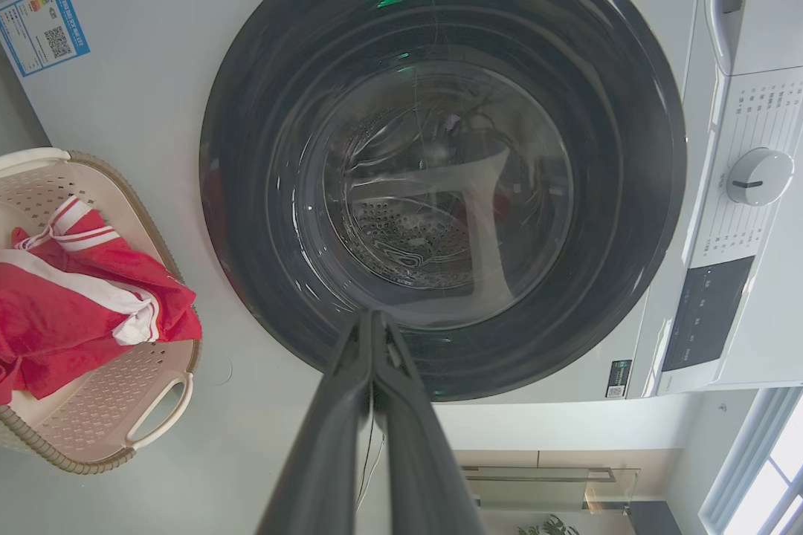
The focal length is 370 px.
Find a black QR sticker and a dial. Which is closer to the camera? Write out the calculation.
Black QR sticker: pixel (618, 378), depth ≈ 44.4 cm
Dial: pixel (758, 177), depth ≈ 31.0 cm
Comparison: 31.0 < 44.4
Closer to the camera: dial
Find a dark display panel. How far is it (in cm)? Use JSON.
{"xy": [707, 313], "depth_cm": 39.1}
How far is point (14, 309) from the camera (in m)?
0.301
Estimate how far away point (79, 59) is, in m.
0.349
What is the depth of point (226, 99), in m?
0.327
